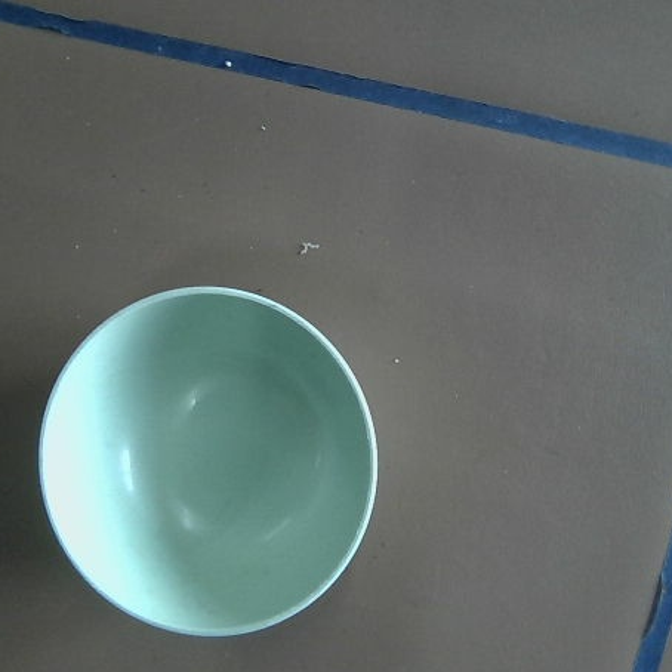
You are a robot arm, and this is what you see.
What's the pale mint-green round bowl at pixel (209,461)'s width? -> Around 135 mm
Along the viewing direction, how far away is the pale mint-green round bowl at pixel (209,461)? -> Around 311 mm
